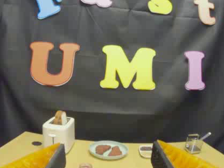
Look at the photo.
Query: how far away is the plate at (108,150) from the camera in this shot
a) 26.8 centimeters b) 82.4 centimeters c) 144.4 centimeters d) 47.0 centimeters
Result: b
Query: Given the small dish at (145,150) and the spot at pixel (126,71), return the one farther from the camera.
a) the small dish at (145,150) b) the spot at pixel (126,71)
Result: b
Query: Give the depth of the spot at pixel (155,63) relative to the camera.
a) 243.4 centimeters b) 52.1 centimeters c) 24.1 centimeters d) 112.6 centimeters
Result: d
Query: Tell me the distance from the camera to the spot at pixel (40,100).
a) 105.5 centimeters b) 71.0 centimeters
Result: a
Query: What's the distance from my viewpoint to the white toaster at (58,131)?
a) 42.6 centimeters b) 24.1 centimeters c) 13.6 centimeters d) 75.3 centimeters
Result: d
